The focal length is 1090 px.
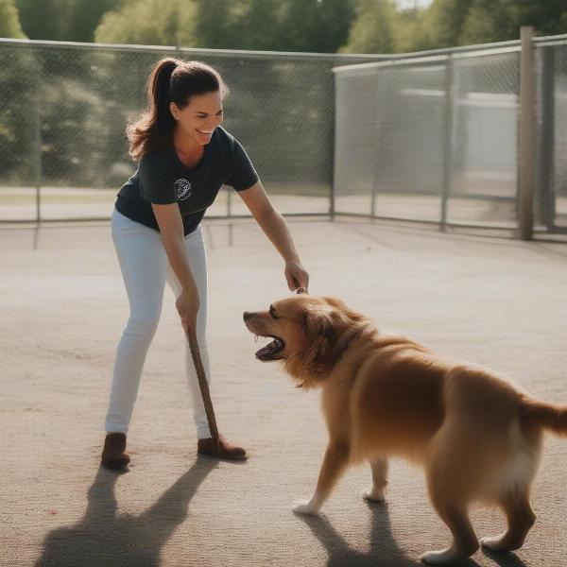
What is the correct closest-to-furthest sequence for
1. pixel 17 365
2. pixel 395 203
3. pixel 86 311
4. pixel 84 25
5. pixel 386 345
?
pixel 386 345 < pixel 17 365 < pixel 86 311 < pixel 395 203 < pixel 84 25

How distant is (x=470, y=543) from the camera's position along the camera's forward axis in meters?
3.75

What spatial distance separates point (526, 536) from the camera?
402 cm

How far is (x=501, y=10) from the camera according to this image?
33.0 m

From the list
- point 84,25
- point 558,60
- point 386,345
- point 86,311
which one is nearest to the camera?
point 386,345

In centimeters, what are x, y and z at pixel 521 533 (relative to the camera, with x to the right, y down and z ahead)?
(82, 87, 380)

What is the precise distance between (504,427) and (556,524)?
0.84 meters

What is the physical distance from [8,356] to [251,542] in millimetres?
3624

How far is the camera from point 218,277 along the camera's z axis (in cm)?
1085

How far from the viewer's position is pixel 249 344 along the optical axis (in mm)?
7535

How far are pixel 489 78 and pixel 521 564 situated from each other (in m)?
11.0

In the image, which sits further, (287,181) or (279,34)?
(279,34)

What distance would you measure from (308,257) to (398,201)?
12.2 ft

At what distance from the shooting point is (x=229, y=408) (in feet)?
19.6

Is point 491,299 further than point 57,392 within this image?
Yes

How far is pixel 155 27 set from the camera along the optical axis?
43.8m

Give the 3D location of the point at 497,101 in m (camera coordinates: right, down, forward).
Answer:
(2.73, -2.32, 13.97)

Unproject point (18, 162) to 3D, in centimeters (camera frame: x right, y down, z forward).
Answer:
(-388, -178, 1600)

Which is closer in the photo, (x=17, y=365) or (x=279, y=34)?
(x=17, y=365)

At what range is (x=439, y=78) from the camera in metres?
14.8

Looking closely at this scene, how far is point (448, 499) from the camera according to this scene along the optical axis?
12.0 feet

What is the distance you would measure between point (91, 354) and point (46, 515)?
3.02 m

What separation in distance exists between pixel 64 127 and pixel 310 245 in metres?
4.53
